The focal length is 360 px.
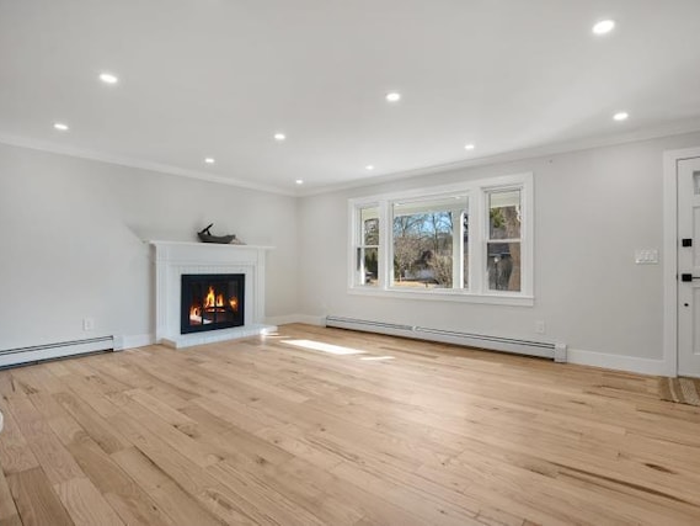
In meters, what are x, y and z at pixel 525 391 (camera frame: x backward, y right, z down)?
(-3.08, 1.53, 1.11)

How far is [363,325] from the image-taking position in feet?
18.9

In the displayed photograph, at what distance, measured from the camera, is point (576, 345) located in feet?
12.9

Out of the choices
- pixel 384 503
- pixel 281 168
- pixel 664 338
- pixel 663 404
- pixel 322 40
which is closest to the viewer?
pixel 384 503

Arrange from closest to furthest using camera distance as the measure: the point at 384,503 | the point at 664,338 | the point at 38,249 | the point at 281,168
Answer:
the point at 384,503 → the point at 664,338 → the point at 38,249 → the point at 281,168

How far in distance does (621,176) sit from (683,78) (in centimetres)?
126

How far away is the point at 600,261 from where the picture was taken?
12.5 ft

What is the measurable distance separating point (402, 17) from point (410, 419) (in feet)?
8.28

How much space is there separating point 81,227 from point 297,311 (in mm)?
3519

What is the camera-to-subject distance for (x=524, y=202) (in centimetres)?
432

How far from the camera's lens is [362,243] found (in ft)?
20.2

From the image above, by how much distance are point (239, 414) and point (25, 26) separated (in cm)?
272

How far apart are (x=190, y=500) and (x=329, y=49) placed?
259 cm

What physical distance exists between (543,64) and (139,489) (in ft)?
11.3

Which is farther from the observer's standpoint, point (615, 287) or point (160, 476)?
point (615, 287)

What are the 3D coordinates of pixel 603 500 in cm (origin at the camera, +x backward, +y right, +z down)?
(-163, 117, 109)

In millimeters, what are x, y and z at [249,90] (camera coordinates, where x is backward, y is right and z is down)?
(-2919, -792, -1364)

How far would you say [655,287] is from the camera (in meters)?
3.50

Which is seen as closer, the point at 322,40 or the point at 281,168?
the point at 322,40

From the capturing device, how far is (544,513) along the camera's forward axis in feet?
5.10

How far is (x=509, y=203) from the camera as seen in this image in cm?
454

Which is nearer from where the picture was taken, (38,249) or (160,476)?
(160,476)

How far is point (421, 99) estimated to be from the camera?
9.79 ft
